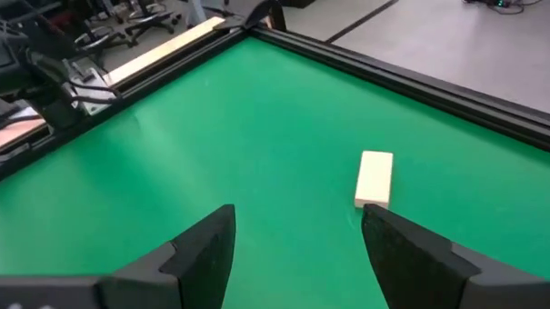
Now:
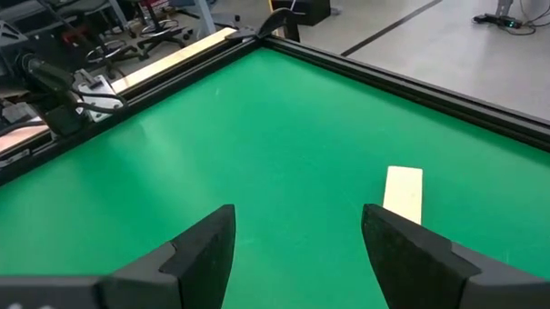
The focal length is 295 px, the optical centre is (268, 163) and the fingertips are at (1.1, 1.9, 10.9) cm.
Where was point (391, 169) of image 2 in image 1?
[365, 155]
